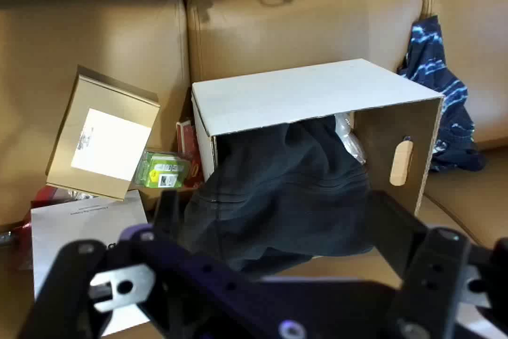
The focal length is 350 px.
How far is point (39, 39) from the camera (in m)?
0.665
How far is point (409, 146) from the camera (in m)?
0.675
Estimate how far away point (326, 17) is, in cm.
77.4
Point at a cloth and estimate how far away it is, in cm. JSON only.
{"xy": [274, 211], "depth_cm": 62.3}
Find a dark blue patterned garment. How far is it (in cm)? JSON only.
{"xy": [456, 154], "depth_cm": 100.9}
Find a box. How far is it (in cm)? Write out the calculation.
Pixel: (109, 116)
Edges: (85, 192), (119, 89)
Size in pixels = √((119 − 85)² + (192 − 89)²) = 108 px
Physical size ≈ 23.2 cm
Depth = focal length × physical size / size in pixels = 350 × 23.2 / 108 = 75.2 cm
